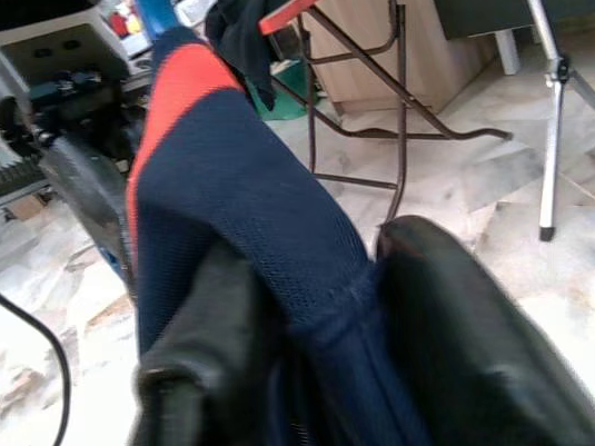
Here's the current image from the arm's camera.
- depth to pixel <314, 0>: 85 centimetres
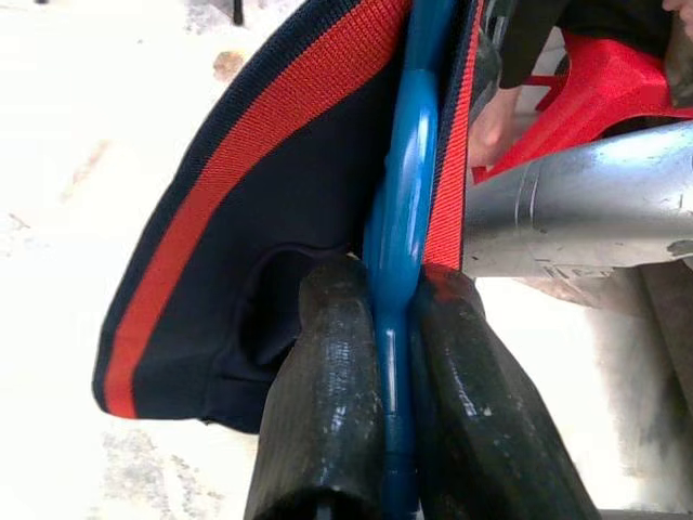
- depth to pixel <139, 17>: 90 centimetres
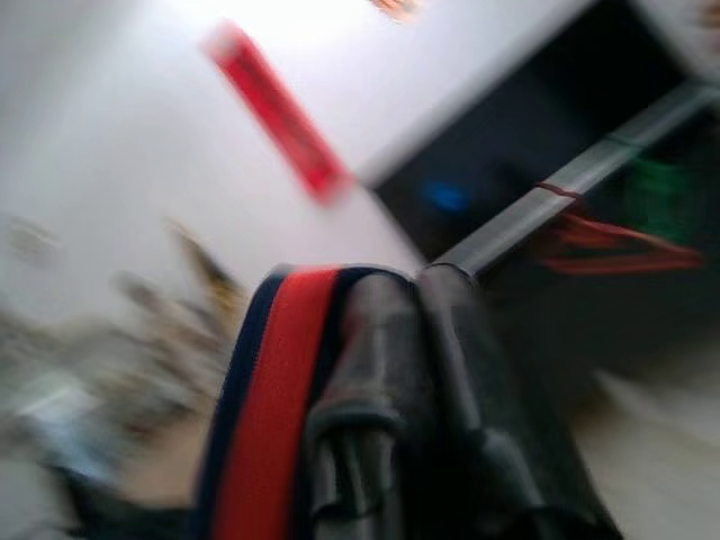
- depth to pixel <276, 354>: 9 centimetres
